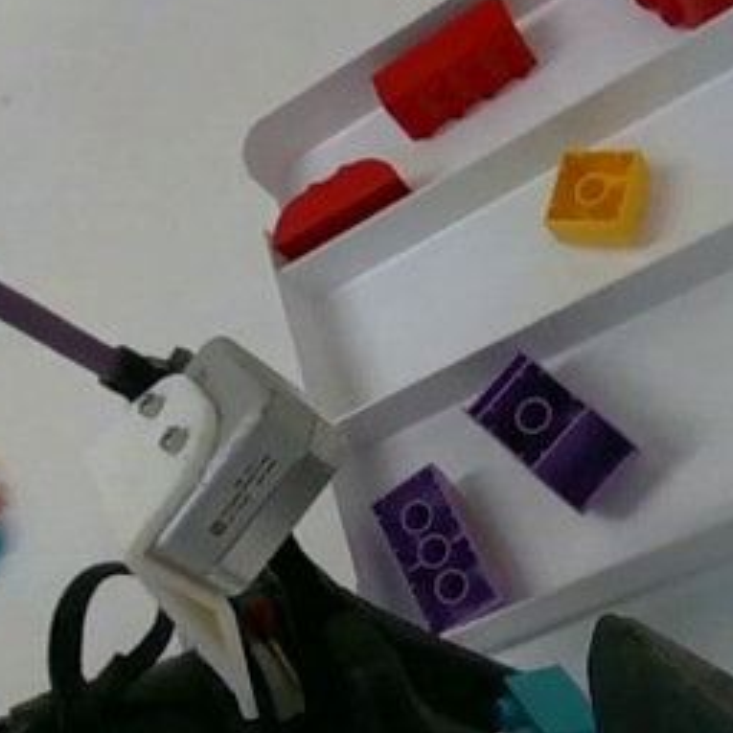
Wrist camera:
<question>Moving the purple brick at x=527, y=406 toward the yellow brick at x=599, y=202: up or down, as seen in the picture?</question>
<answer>Up</answer>
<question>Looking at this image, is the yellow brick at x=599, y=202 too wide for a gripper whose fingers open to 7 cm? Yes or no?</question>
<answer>No</answer>
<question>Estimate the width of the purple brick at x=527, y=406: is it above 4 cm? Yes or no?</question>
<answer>No</answer>
